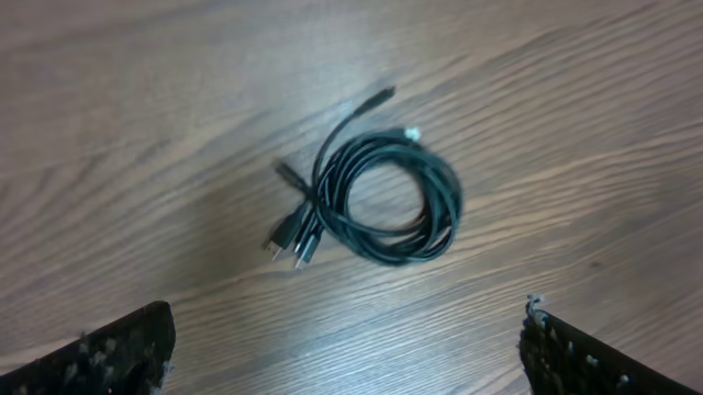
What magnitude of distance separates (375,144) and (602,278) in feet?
0.84

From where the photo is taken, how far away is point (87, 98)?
0.27 m

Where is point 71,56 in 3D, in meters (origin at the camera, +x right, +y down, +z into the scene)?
(-0.208, -0.105, 0.262)

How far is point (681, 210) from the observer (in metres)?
0.35

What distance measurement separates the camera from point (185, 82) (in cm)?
27.4

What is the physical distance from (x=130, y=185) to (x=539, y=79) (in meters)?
0.35

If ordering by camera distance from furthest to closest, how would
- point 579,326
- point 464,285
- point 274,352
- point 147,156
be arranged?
1. point 579,326
2. point 464,285
3. point 274,352
4. point 147,156

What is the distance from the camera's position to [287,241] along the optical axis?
289 mm

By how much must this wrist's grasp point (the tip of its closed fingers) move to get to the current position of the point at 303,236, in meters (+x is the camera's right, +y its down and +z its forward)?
(-0.039, -0.003, 0.197)

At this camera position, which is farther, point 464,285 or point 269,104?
point 464,285

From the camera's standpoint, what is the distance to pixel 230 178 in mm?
283

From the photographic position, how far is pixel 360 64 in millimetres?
293

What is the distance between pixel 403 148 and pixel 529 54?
0.474ft

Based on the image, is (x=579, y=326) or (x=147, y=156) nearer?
(x=147, y=156)

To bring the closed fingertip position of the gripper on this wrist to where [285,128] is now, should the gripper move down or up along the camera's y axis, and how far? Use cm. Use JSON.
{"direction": "up", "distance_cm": 9.0}

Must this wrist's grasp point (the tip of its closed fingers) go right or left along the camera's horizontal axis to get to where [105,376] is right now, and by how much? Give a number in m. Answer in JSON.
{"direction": "left", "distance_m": 0.048}

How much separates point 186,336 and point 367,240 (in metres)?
0.17

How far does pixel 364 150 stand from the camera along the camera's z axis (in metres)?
0.29

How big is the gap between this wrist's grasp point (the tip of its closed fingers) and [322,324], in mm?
220

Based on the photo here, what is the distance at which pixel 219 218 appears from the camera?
28.4cm

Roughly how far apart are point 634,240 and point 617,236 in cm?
1.9

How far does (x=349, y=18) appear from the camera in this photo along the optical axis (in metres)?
0.29

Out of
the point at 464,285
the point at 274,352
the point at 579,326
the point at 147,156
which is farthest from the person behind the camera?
the point at 579,326

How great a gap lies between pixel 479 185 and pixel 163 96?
0.27 meters

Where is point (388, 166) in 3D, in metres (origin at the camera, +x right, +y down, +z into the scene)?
(0.030, -0.027, 0.301)

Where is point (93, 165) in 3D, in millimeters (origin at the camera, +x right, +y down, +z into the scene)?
(-196, -25, 268)

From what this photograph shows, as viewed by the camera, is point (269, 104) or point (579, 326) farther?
point (579, 326)
